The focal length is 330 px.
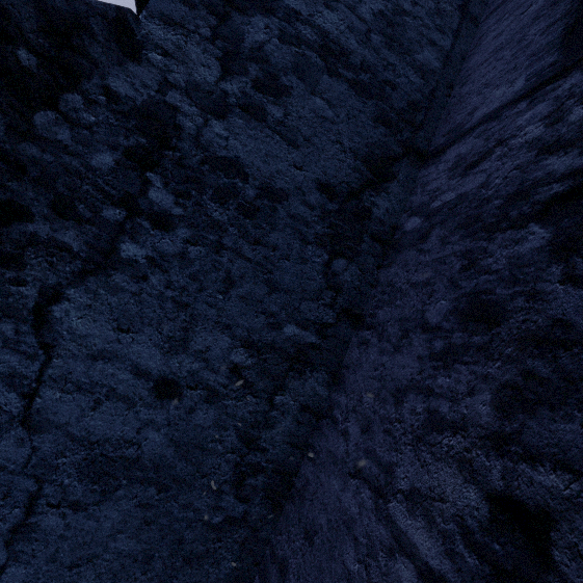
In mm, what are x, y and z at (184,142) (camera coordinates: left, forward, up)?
(747, 2307, 1036)

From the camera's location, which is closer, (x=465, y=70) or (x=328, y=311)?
(x=328, y=311)

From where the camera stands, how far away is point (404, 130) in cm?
290

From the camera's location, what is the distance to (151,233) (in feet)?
7.23

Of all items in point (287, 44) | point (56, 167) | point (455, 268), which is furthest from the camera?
point (287, 44)

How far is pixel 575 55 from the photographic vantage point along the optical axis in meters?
1.86

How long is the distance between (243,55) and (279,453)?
2.93 m

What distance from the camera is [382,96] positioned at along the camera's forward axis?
2857mm

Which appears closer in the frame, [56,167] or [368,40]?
[56,167]

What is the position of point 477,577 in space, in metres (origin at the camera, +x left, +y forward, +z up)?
(-0.61, 1.11, -0.94)

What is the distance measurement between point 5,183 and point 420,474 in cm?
271

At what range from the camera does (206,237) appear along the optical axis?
91.2 inches

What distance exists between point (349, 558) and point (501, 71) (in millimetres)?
3298

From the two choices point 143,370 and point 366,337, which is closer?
point 143,370

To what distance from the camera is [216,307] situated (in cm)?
231

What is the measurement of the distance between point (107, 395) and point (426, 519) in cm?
186

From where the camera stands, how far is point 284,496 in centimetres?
235

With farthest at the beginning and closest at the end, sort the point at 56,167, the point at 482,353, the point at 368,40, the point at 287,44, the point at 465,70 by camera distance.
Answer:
the point at 465,70, the point at 368,40, the point at 287,44, the point at 56,167, the point at 482,353

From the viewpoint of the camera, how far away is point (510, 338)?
1.40 m

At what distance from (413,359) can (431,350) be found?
0.13 metres

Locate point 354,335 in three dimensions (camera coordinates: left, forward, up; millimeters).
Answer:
(-491, 2591, -339)

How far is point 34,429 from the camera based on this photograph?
6.36 feet

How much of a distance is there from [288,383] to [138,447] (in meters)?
1.05
